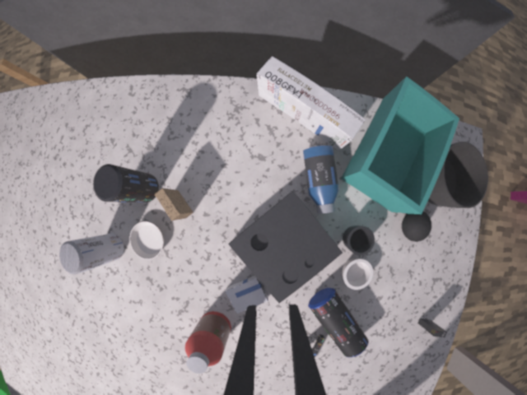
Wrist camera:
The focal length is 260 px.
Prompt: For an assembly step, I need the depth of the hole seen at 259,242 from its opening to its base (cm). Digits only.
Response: 1.0

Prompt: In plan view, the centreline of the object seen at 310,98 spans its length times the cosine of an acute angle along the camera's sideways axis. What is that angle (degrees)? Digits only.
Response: 36

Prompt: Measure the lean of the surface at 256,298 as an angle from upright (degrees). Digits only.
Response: 90

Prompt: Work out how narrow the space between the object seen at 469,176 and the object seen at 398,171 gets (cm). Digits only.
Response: 0.5

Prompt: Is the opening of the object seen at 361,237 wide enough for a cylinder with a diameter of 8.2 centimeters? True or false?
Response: false

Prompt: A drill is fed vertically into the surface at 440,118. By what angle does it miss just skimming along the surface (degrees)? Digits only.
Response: 0

